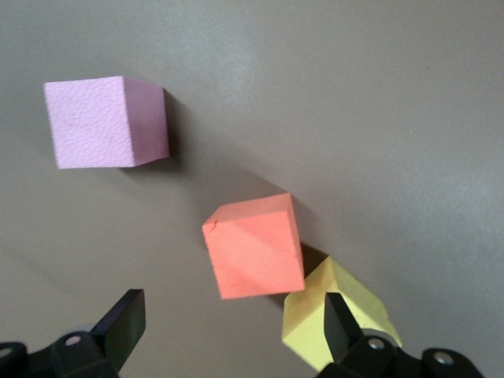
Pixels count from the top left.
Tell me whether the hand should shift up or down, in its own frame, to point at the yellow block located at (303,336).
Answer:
down
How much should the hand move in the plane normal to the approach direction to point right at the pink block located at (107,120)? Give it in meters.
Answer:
0.090 left, 0.107 up
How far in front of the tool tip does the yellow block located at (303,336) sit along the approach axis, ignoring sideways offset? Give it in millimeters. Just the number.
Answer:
56
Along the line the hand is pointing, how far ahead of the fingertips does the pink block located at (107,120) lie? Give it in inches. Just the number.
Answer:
2.1
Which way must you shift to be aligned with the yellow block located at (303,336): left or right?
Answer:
right
